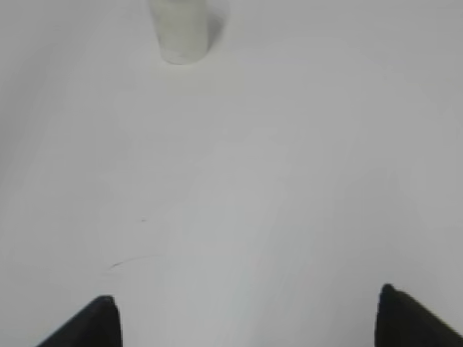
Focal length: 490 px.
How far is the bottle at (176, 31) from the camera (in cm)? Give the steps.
Real span ≈ 5.4 cm
Edges: (156, 32), (208, 30)
Apparent span = √((208 − 156)² + (32 − 30)²) = 52 px
Distance = focal length × real span ÷ apparent span = 490 × 5.4 ÷ 52 = 50.9 cm
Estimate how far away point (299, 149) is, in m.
0.46
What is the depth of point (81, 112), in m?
0.49
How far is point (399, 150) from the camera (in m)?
0.45
